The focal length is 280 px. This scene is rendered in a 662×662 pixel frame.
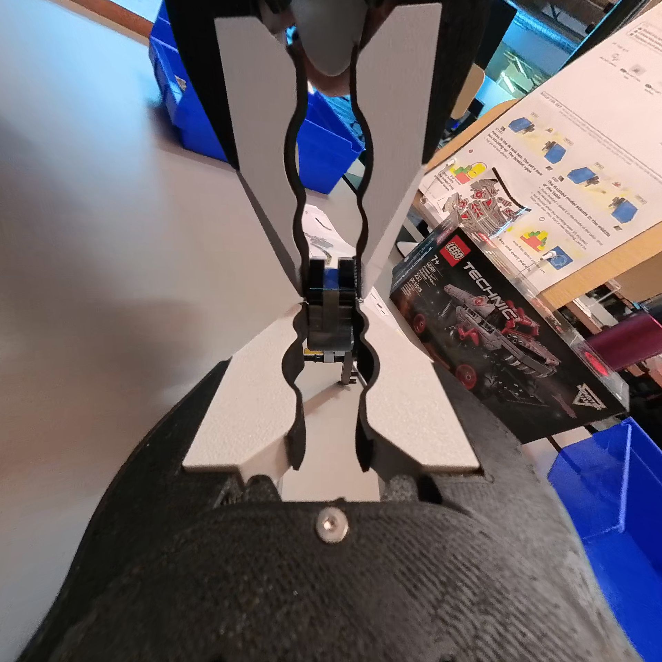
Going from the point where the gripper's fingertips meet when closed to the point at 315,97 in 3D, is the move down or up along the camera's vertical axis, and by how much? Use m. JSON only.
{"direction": "up", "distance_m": 0.465}

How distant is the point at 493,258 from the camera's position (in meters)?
0.351

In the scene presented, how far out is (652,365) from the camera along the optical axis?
1258 millimetres

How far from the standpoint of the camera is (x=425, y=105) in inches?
3.68

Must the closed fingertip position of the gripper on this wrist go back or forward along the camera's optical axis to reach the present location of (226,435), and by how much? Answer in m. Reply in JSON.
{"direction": "back", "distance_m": 0.084}

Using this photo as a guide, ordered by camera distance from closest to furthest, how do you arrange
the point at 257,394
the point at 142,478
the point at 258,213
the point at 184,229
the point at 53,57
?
the point at 142,478 → the point at 257,394 → the point at 258,213 → the point at 184,229 → the point at 53,57

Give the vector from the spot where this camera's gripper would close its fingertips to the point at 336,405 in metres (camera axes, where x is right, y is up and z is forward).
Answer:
(0.006, -0.087, 0.117)

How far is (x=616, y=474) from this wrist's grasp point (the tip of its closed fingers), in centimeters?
35.8

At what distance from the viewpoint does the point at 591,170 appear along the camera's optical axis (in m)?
0.407

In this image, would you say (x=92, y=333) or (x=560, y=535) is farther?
(x=92, y=333)

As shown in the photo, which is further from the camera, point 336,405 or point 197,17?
point 336,405

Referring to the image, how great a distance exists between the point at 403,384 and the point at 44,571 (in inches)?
7.38

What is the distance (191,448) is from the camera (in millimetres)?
66

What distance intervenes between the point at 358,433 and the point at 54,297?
241 millimetres

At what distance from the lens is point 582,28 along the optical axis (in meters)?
4.334

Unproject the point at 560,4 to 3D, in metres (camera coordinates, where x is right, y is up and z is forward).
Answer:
(3.682, 5.240, 4.464)

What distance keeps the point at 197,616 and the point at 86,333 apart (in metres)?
0.220

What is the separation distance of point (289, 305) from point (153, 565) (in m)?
0.281

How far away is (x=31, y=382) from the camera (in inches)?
6.47

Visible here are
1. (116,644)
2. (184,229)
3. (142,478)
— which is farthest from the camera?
(184,229)

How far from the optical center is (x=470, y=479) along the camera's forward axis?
0.061 m

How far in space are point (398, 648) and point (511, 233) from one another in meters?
0.524

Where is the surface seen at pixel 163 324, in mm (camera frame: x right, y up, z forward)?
(-137, 5, 227)

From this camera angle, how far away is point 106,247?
24.0 centimetres

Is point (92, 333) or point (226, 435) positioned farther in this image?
point (92, 333)

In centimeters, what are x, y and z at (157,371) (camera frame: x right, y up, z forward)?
(-12.7, -3.0, 20.4)

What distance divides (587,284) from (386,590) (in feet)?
1.666
